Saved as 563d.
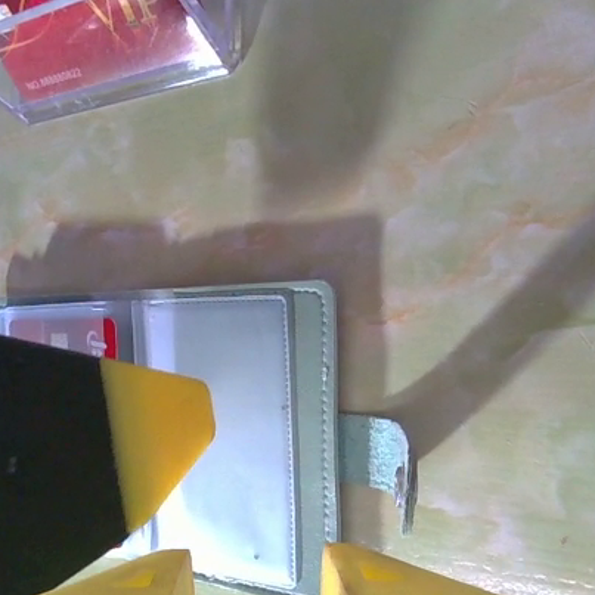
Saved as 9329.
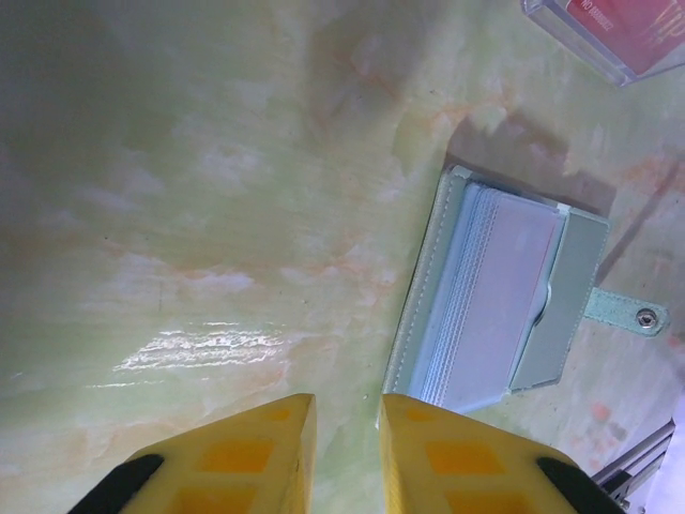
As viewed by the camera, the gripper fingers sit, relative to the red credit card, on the left.
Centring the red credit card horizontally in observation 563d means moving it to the right.
